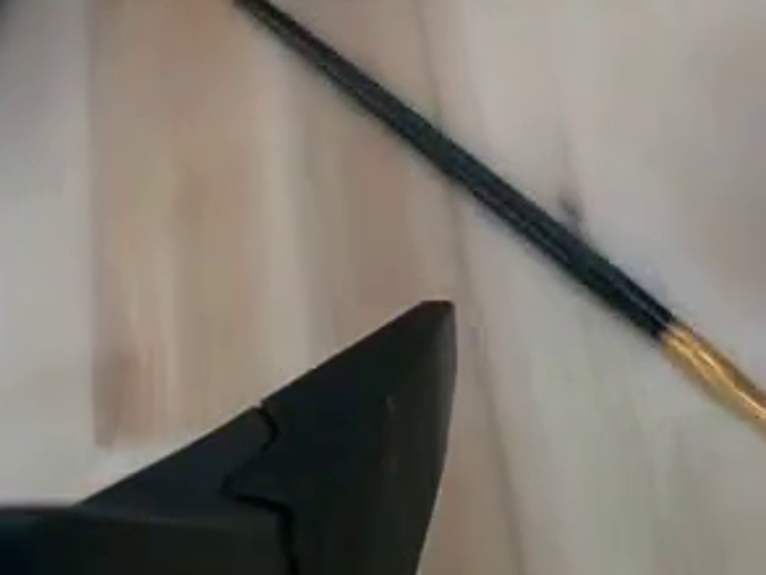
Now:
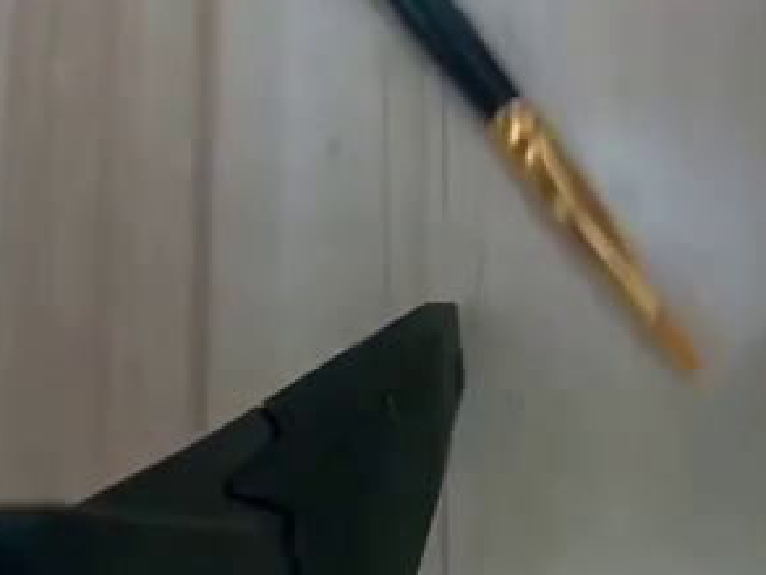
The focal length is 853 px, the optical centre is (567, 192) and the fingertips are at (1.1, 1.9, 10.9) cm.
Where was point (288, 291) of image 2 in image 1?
[565, 494]
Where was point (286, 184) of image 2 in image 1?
[544, 413]
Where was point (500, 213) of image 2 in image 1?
[682, 397]
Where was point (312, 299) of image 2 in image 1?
[581, 497]
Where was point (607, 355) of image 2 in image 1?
out of view
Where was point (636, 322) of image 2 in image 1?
out of view
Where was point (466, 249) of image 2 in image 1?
[667, 428]
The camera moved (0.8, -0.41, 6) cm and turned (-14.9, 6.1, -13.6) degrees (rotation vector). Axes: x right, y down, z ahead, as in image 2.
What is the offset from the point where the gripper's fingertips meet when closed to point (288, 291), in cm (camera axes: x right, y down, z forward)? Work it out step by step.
In image 1: (565, 494)
Lens distortion: small
With the camera's turn undone = (565, 494) rotated by (14.9, -6.1, 13.6) degrees = (434, 245)
Parallax in x = 434 − 288 = 146 px
Pixels from centre = 434 − 567 = -133 px
Depth = (focal length × move right − pixels from centre × move ahead) / parallax = (853 × 0.8 − (-133) × 6) / 146 = (682.4 − (-798)) / 146 = 1480.4 / 146 = 10.1 cm
Right of the camera = (x − centre x) × depth / focal length = (288 − 567) × 10.1 / 853 = -3.3 cm
Down from the camera = (y − centre y) × depth / focal length = (291 − 192) × 10.1 / 853 = 1.2 cm
From the fingertips = (right, down, depth) − fingertips = (-3.3, 1.2, 10.1) − (1.1, 1.9, 10.9) = (-4.4, -0.7, -0.8) cm
Between the fingers? maybe
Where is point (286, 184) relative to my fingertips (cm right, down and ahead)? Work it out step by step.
In image 1: (544, 413)
Lens distortion: small
With the camera's turn undone = (544, 413) rotated by (14.9, -6.1, 13.6) degrees = (430, 167)
Parallax in x = 430 − 286 = 144 px
Pixels from centre = 430 − 567 = -137 px
Depth = (focal length × move right − pixels from centre × move ahead) / parallax = (853 × 0.8 − (-137) × 6) / 144 = (682.4 − (-822)) / 144 = 1504.4 / 144 = 10.4 cm
Right of the camera = (x − centre x) × depth / focal length = (286 − 567) × 10.4 / 853 = -3.4 cm
Down from the camera = (y − centre y) × depth / focal length = (184 − 192) × 10.4 / 853 = -0.1 cm
From the fingertips = (right, down, depth) − fingertips = (-3.4, -0.1, 10.4) − (1.1, 1.9, 10.9) = (-4.5, -2.0, -0.5) cm
Between the fingers? no
